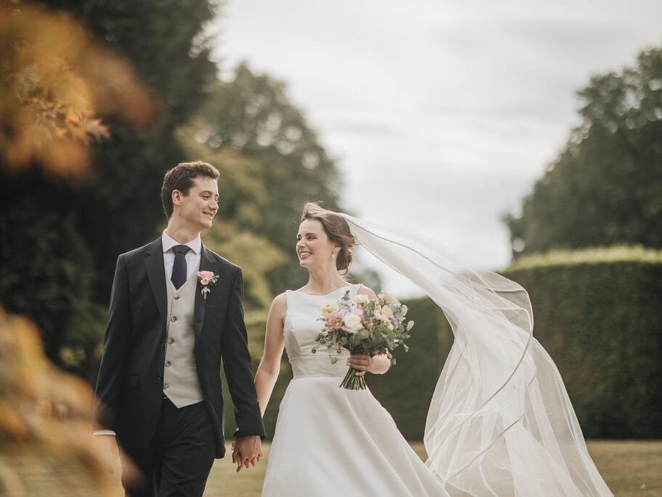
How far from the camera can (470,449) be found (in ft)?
18.3

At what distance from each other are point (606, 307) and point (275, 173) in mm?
19035

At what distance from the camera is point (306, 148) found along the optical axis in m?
32.8

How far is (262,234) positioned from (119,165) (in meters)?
12.3

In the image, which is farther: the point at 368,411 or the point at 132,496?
the point at 368,411

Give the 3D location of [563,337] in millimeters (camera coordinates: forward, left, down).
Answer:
(13794, -4022, 1532)

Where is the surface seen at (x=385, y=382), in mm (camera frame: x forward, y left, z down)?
(15820, -1086, 2658)

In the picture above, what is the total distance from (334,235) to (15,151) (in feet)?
12.5

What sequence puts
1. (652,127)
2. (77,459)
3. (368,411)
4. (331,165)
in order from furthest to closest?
(331,165) > (652,127) > (368,411) > (77,459)

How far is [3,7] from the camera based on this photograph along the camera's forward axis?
2031 mm

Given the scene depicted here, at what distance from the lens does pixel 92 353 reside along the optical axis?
1718 centimetres

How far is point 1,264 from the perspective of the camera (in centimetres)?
1526

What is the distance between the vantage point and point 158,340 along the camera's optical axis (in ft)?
14.3

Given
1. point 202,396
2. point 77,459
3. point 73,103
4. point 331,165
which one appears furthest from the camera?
point 331,165

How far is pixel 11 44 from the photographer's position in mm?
1587

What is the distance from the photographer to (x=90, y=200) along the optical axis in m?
17.7

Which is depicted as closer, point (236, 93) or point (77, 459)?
point (77, 459)

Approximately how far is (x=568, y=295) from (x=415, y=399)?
3649 millimetres

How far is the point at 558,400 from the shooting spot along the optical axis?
5566 mm

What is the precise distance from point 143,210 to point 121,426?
14898mm

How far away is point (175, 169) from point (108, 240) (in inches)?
570

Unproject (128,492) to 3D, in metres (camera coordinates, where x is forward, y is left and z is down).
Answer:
(4.15, 1.06, 1.27)
